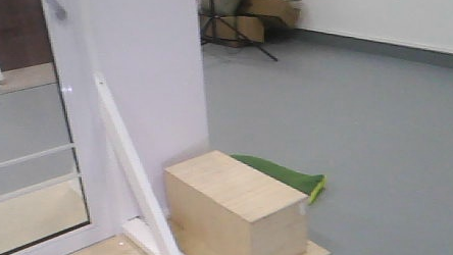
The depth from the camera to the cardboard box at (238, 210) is 1.46 m.
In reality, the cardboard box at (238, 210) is 0.29 m wide.
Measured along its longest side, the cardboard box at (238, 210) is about 0.53 m.
